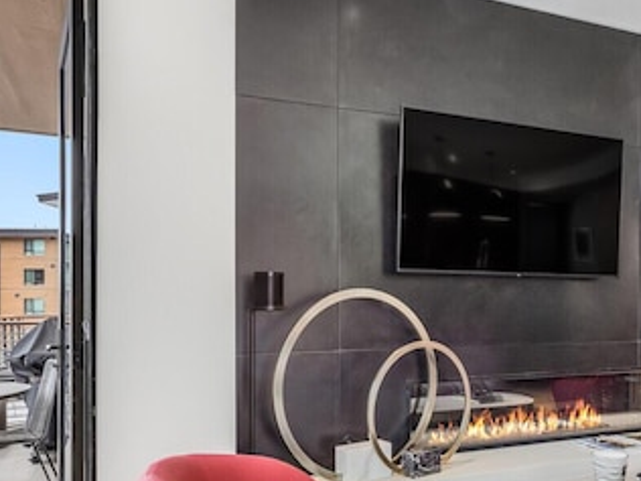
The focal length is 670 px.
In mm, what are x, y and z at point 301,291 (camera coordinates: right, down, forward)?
(-88, 267, 3437)

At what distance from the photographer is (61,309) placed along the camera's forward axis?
3.35m

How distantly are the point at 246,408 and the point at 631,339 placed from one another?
8.62 feet

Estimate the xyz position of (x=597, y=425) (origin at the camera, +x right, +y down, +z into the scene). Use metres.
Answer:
(1.84, 1.22, 4.14)

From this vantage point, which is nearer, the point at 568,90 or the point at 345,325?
the point at 345,325

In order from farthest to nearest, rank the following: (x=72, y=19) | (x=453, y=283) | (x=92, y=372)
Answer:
(x=453, y=283), (x=72, y=19), (x=92, y=372)

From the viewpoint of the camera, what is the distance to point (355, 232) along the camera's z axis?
3.60m

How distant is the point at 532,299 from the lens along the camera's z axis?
396 cm

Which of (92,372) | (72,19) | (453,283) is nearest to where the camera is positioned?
(92,372)

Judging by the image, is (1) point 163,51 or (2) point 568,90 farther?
(2) point 568,90

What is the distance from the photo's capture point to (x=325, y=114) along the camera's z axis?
11.7 feet

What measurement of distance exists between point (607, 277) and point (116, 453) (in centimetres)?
315

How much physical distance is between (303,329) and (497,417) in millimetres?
1406

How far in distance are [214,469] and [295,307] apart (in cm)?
150

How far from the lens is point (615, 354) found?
414 cm

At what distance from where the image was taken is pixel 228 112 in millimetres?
2835

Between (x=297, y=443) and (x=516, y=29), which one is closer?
(x=297, y=443)

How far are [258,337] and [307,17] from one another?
1.67 meters

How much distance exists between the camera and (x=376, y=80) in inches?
146

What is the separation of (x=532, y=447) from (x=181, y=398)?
221 centimetres

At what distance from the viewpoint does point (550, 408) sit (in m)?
4.03

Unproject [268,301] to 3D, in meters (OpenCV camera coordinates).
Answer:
(-0.23, 0.29, 3.12)

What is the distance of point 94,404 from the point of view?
2569 millimetres
